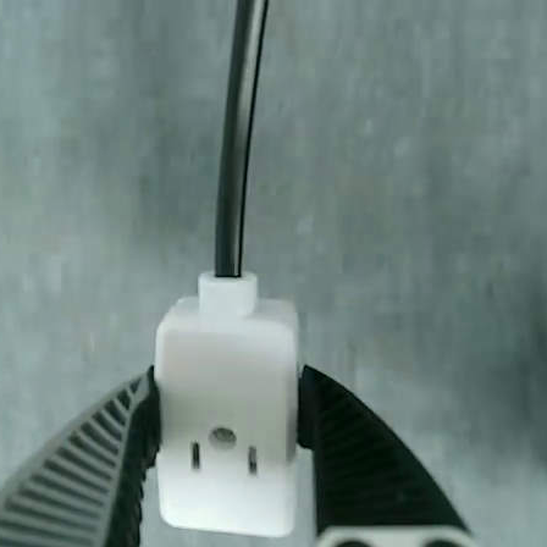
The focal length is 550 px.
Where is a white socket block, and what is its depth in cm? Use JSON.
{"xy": [227, 354], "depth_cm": 11.3}
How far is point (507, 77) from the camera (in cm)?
17.8
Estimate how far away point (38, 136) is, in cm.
20.3
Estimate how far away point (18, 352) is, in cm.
23.8
